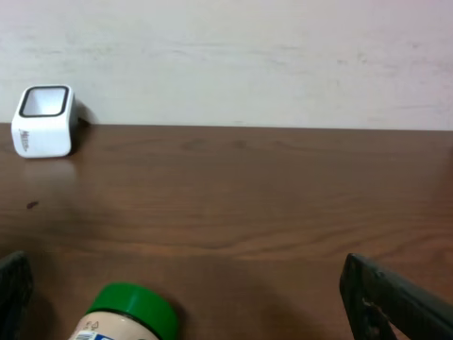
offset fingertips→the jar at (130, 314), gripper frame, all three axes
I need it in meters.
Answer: Expressed in the hand's own frame, the displacement to the jar at (130, 314) is 0.03 m to the left, 0.09 m down and 0.07 m forward.
